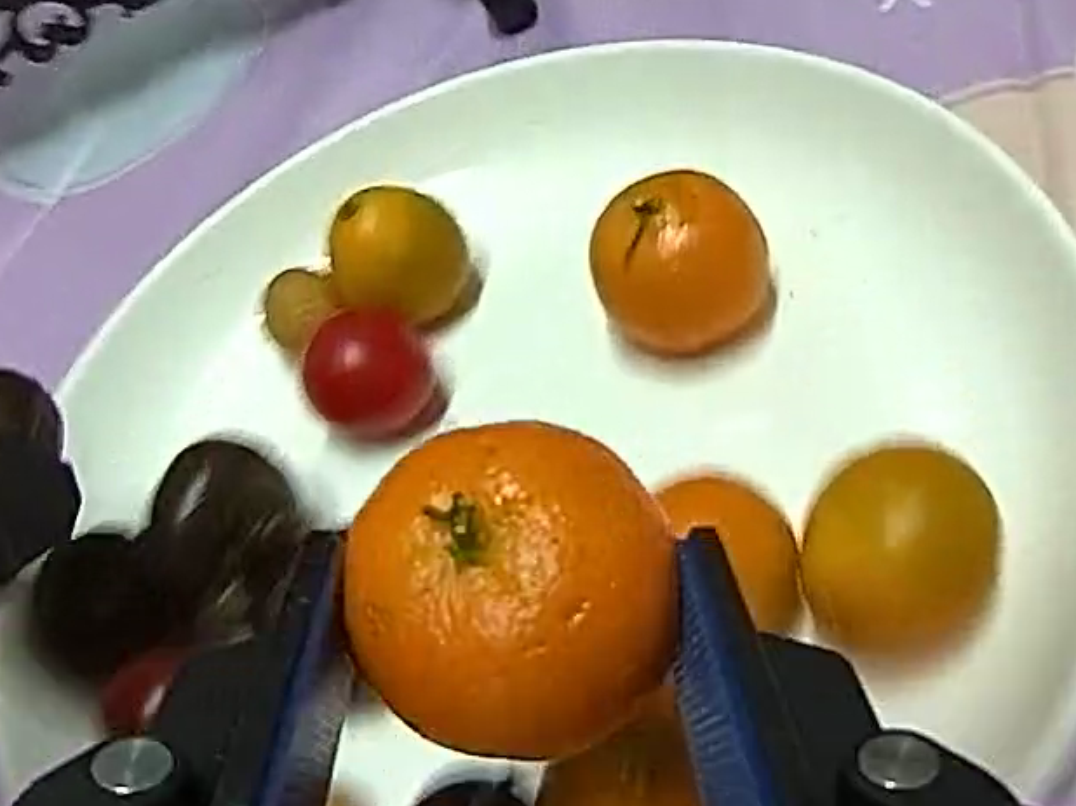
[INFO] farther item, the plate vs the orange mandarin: The plate.
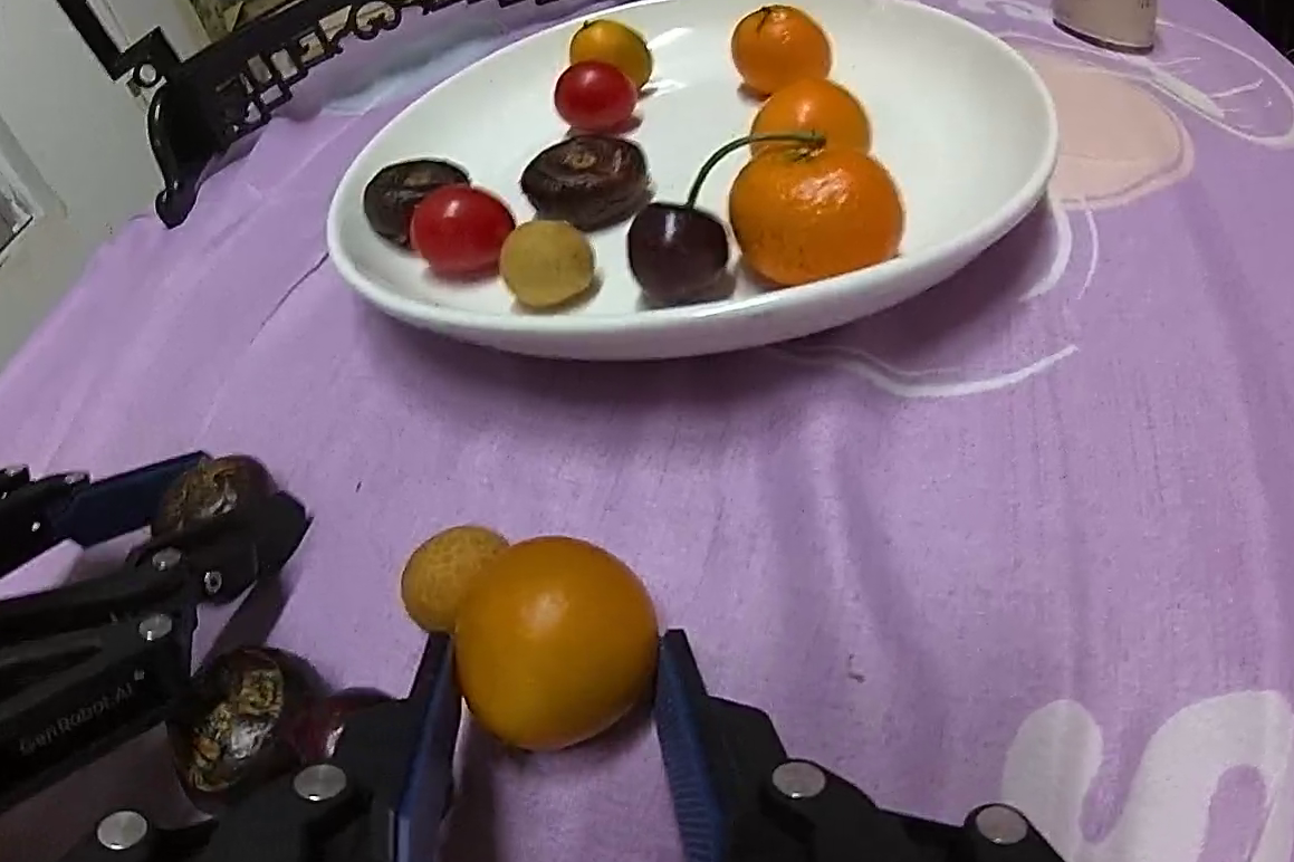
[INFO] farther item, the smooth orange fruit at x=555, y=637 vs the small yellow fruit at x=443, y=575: The small yellow fruit.
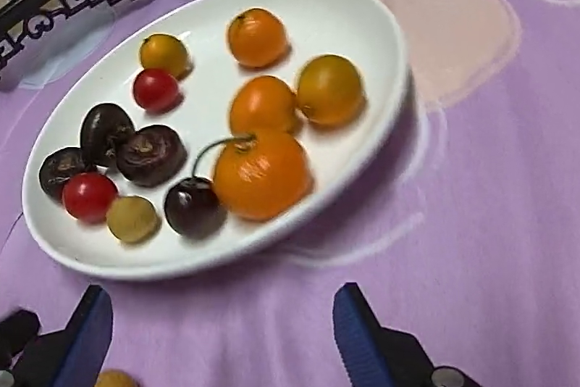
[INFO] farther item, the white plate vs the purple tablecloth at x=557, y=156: The white plate.
